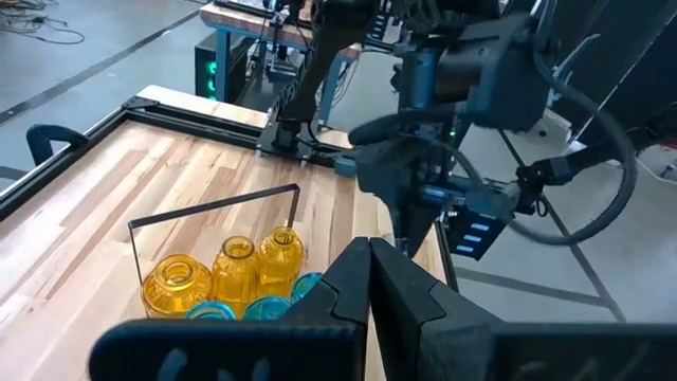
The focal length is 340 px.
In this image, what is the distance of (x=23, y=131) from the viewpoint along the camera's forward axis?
1948mm

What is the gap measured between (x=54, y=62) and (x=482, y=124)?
3.436 meters

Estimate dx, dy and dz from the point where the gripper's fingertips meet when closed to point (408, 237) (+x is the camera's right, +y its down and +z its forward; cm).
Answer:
(6.2, 2.8, 25.1)

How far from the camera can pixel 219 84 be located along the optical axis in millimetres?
1884

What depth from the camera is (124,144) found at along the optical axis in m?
0.713

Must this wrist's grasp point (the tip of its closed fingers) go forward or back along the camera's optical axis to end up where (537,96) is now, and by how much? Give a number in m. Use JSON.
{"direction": "forward", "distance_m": 0.142}

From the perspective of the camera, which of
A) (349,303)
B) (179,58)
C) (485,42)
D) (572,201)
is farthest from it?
(179,58)

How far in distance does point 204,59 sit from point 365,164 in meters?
2.201

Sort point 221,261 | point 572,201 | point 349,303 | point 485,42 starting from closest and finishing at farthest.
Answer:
point 349,303
point 485,42
point 221,261
point 572,201

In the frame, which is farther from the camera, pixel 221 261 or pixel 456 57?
pixel 221 261

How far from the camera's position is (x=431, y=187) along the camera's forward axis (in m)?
0.323

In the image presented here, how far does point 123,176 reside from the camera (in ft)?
2.110

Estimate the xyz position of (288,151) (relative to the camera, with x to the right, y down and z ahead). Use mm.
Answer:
(-123, -97, 805)

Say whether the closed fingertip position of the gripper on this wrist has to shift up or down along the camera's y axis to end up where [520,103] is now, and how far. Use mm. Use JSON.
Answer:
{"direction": "up", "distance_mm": 84}

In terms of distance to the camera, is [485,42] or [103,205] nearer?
[485,42]

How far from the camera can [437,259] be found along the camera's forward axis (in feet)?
2.220

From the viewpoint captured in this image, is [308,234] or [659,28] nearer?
[308,234]

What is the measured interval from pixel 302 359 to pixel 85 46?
3842mm

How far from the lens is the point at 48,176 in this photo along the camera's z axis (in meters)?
0.588

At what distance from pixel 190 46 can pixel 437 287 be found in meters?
4.063

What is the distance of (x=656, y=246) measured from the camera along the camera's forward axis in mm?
2714

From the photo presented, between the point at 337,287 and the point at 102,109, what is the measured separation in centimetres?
280.9

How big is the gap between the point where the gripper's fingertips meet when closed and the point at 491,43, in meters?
0.201

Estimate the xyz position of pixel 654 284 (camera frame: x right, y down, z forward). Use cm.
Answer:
(214.7, 62.3, 232.1)

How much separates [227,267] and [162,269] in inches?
2.62

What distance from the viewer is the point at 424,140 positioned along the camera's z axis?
0.312 metres

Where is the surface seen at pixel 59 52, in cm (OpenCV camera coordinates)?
(-227.1, -113.8, 274.0)
